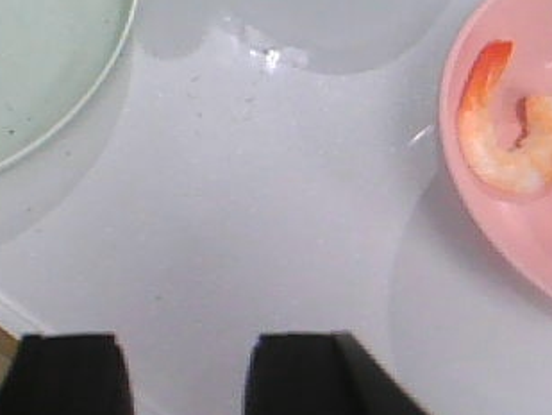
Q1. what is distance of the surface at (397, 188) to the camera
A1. 33.8 centimeters

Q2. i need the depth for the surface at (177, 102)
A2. 34.1 centimeters

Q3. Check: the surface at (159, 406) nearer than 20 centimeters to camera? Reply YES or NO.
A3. NO

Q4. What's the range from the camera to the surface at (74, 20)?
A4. 34.5 centimeters

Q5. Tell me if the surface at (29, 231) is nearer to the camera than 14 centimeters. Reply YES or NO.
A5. NO

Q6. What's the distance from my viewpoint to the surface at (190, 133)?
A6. 33.7 centimeters

